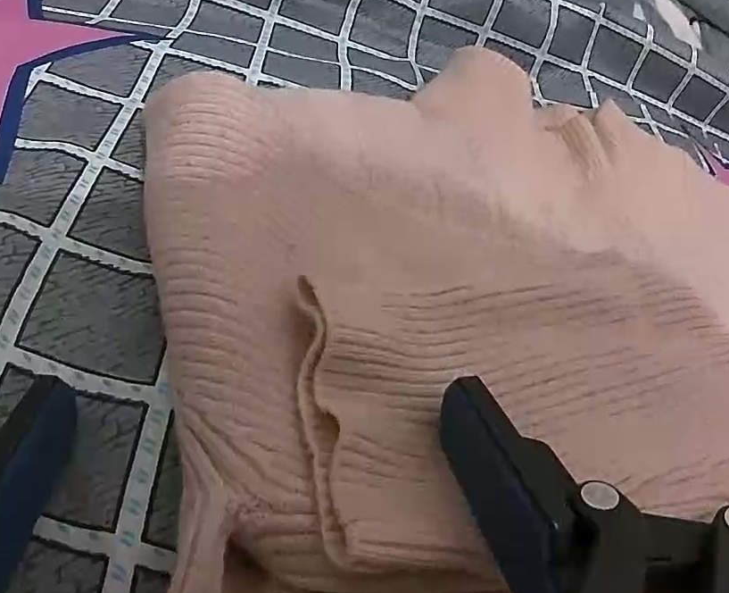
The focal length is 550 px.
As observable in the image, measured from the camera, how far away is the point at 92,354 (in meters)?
0.115

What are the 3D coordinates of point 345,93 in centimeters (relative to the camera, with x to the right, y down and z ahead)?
(-0.6, -8.4, 21.8)

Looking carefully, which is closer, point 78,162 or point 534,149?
point 78,162

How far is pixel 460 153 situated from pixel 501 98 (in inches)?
2.04

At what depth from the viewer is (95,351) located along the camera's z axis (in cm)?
11.6

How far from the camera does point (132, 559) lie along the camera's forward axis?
89 mm

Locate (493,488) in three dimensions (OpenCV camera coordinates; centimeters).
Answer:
(2.2, 3.2, 8.7)

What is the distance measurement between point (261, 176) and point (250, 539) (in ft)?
0.304

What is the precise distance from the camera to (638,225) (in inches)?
8.77

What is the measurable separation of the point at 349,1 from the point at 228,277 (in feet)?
0.746

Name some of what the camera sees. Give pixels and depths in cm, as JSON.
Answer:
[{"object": "pale pink ribbed knit garment", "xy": [491, 262], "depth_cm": 15.1}]

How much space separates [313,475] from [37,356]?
2.69 inches

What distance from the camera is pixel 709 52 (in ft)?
1.130

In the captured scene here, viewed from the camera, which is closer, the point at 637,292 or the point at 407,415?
the point at 407,415

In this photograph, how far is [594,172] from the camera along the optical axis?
24.0 cm

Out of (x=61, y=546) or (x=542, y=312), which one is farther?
(x=542, y=312)

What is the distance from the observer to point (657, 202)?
0.242 meters

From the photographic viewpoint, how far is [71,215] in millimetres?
140
